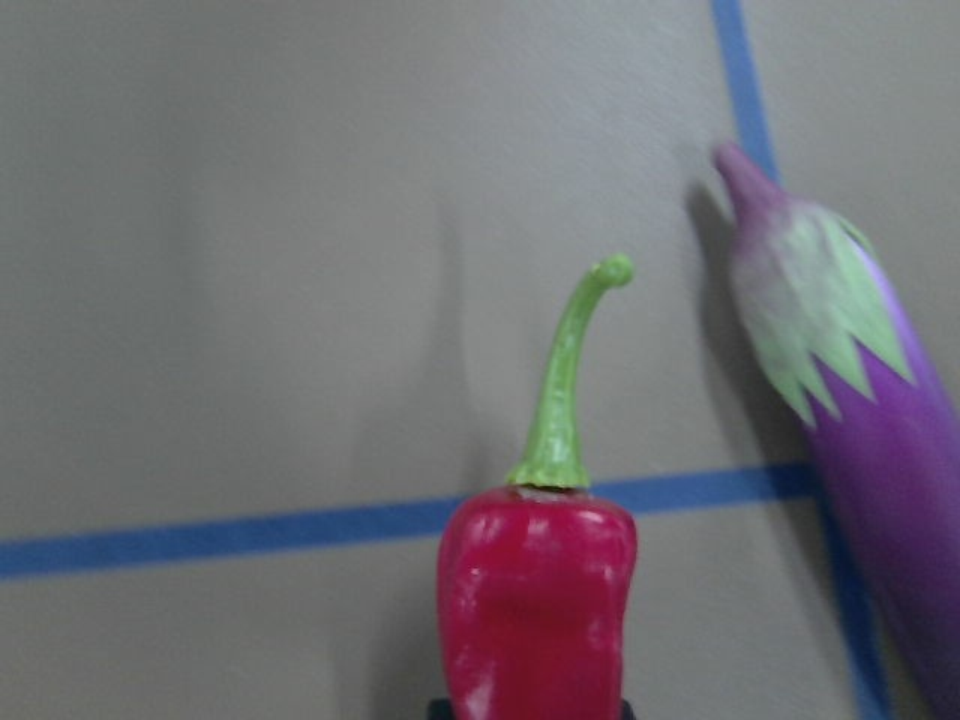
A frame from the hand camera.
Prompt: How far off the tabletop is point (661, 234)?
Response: Measured up from the tabletop, point (661, 234) is at 0.0 inches.

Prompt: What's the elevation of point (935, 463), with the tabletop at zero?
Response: Relative to the tabletop, the height of point (935, 463) is 1.3 inches.

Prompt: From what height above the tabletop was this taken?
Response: The camera is 7.4 inches above the tabletop.

